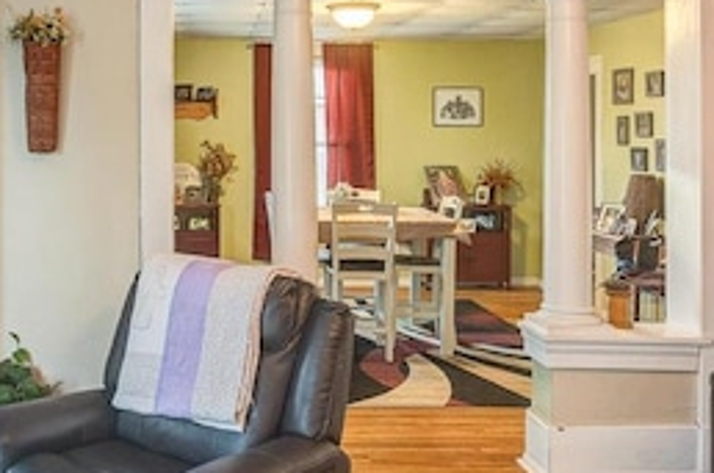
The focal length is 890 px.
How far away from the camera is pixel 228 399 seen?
2710 millimetres

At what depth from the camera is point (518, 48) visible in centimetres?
928

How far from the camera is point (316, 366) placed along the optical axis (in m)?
2.74

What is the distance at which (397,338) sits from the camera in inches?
251

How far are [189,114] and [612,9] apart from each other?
12.5 ft

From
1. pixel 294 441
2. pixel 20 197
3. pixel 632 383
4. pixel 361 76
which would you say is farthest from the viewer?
pixel 361 76

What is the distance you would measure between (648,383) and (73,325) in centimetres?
240

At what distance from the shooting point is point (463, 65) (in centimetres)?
921

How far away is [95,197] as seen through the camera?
11.1 ft

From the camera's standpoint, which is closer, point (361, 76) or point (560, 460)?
point (560, 460)

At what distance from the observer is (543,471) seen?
3874 millimetres

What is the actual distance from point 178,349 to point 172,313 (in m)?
0.13

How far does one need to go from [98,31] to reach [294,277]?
132 centimetres

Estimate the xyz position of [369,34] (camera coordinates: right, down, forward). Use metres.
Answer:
(0.08, -1.94, 8.68)

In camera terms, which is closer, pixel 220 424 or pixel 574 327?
pixel 220 424

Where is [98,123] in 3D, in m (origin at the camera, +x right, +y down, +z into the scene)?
(-1.03, -0.45, 3.39)

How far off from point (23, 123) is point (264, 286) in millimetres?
1262

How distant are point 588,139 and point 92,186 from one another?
211 centimetres

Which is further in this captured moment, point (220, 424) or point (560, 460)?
point (560, 460)

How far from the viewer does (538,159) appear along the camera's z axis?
9.36 m

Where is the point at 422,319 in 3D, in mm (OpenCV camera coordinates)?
(427, 594, 6454)

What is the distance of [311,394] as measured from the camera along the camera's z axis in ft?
8.91

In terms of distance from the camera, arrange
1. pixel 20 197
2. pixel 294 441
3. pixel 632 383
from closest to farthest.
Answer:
pixel 294 441 < pixel 20 197 < pixel 632 383
